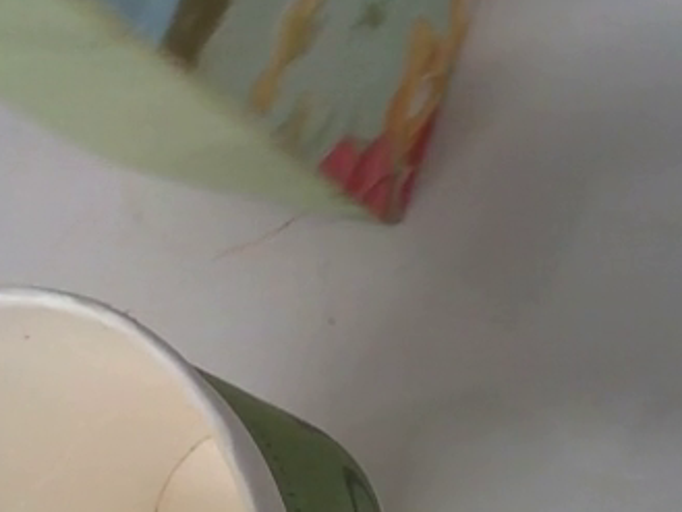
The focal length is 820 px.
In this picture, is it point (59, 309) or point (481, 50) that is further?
point (481, 50)

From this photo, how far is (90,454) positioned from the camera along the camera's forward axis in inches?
6.12

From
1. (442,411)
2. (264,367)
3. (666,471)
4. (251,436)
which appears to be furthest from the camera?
(264,367)

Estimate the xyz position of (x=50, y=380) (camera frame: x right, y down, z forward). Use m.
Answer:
(-0.049, 0.021, 0.132)

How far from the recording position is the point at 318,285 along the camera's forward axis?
250 millimetres

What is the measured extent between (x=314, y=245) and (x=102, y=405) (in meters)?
0.116

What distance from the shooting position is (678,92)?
0.733 feet

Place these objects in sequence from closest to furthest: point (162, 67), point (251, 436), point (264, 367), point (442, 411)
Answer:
point (251, 436) → point (162, 67) → point (442, 411) → point (264, 367)

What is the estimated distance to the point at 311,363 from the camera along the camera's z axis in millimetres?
245

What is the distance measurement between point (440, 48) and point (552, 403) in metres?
0.102

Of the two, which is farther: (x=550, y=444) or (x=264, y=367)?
(x=264, y=367)

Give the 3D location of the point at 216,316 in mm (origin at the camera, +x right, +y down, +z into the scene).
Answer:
(-40, 19, 260)

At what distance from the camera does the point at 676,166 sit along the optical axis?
0.220 metres

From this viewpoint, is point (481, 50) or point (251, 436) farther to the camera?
point (481, 50)

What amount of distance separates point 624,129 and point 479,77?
4.3cm

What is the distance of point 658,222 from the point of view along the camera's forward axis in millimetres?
219

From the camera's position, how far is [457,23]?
0.787 ft

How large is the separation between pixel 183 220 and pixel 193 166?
1.71 inches

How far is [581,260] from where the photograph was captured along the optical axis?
224 mm

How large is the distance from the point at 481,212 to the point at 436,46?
0.156 feet

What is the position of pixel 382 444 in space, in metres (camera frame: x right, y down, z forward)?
(0.012, 0.054, 0.232)

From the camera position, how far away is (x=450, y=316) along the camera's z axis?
0.764ft

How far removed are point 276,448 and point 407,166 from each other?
0.138m
